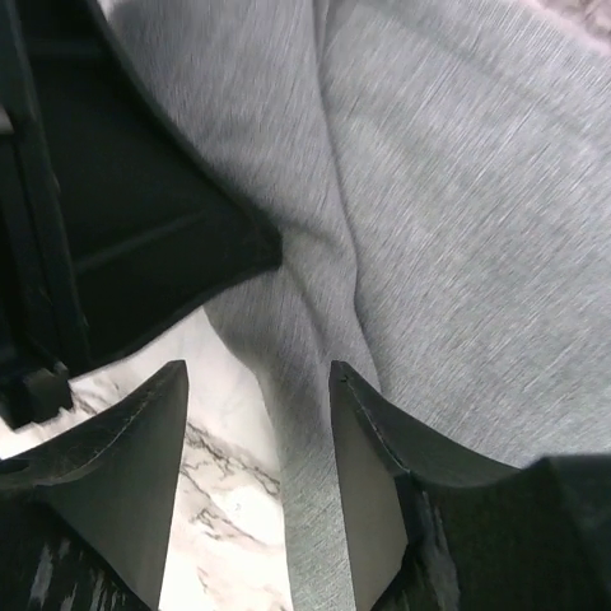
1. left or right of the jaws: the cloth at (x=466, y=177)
right
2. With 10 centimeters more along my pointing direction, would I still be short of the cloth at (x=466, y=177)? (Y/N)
N
